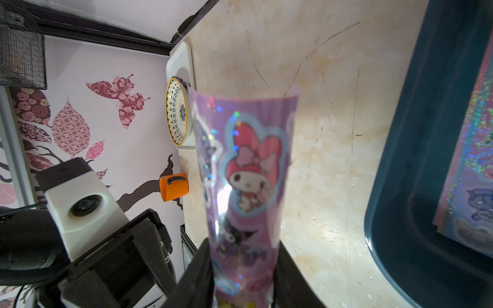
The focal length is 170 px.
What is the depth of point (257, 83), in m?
0.308
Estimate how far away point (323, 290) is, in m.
0.252
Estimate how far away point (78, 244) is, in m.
0.150
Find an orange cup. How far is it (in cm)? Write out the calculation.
Position in the image: (173, 184)
Endpoints: (171, 175), (176, 197)
Apparent size = sqrt((176 - 171)**2 + (197 - 175)**2) = 23 px
Actual size ~ 8.1 cm
Distance = focal length * actual size / apparent size = 170 * 8.1 / 23 = 59.9 cm
